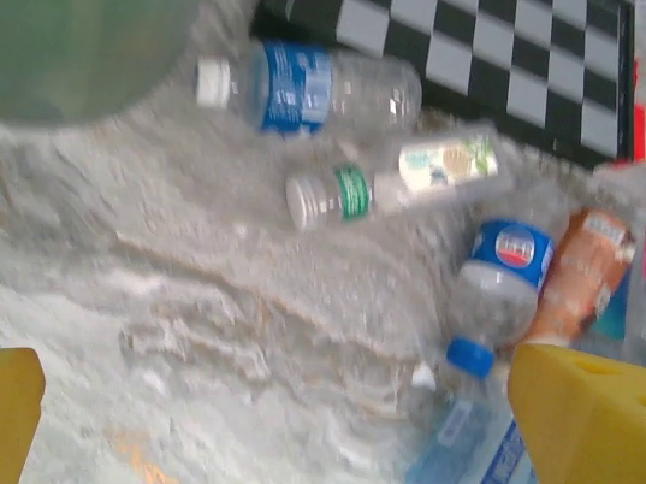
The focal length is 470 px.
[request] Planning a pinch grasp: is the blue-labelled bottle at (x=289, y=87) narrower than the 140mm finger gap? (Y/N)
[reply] Y
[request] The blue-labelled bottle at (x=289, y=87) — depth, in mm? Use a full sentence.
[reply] The camera is separated from the blue-labelled bottle at (x=289, y=87) by 310mm.
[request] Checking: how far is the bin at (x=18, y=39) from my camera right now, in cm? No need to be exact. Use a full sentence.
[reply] The depth of the bin at (x=18, y=39) is 20cm.
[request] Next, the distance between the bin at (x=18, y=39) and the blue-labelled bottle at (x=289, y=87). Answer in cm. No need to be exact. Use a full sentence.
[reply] The 3D distance between the bin at (x=18, y=39) and the blue-labelled bottle at (x=289, y=87) comes to 16cm.
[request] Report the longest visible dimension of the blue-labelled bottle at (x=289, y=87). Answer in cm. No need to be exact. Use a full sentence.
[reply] At its longest, the blue-labelled bottle at (x=289, y=87) measures roughly 16cm.
